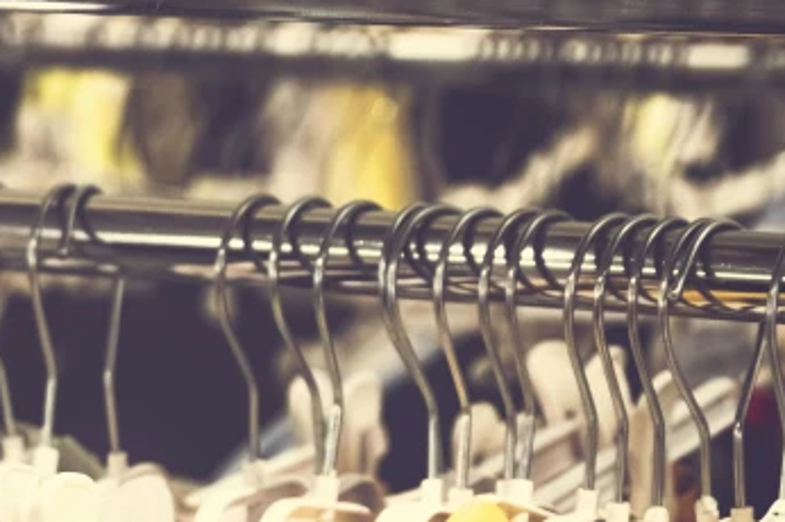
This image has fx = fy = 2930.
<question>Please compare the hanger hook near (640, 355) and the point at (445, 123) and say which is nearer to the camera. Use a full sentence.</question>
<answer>Out of the hanger hook near (640, 355) and the point at (445, 123), closest to the camera is the hanger hook near (640, 355).</answer>
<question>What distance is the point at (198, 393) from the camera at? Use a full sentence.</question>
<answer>The estimated depth of the point at (198, 393) from the camera is 1.74m.</answer>
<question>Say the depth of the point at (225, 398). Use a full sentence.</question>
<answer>The distance from the camera to the point at (225, 398) is 1.74m.</answer>
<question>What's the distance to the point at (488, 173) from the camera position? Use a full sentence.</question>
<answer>Along the camera's viewing axis, the point at (488, 173) is 1.72m out.</answer>
